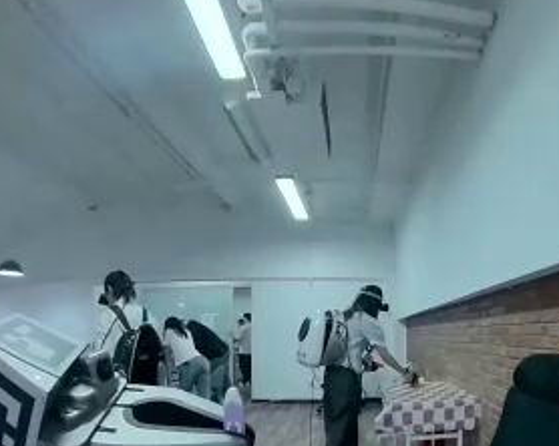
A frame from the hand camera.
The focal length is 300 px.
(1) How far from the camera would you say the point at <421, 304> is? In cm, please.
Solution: 254.7 cm
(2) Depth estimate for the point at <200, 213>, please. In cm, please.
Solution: 537.5 cm
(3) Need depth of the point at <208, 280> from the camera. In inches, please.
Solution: 198.6 in
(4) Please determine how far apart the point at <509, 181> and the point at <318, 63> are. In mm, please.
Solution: 1709 mm
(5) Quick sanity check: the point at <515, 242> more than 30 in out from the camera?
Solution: yes
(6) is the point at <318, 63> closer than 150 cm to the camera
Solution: no
